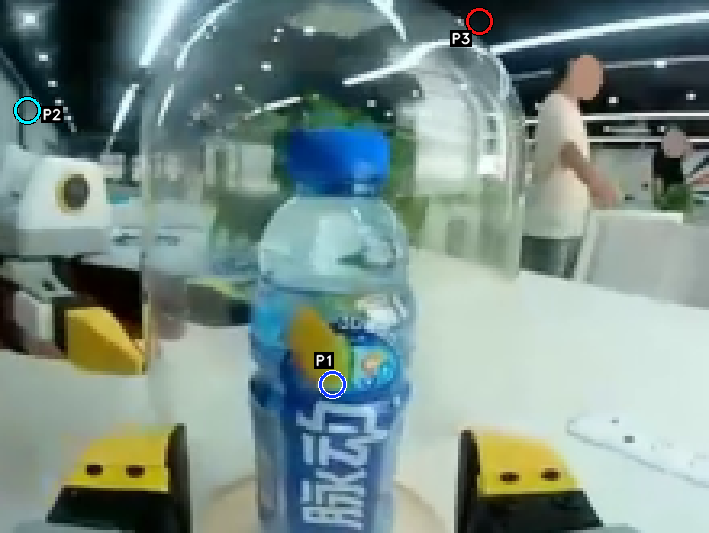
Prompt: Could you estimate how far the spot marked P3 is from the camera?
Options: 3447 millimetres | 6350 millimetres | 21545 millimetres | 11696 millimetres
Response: 3447 millimetres

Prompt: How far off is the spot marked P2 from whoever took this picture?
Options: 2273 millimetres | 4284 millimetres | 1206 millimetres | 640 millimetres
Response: 4284 millimetres

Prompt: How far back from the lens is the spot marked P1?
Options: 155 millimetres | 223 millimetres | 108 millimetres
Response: 155 millimetres

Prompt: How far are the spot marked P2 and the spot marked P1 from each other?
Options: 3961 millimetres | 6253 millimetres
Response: 6253 millimetres

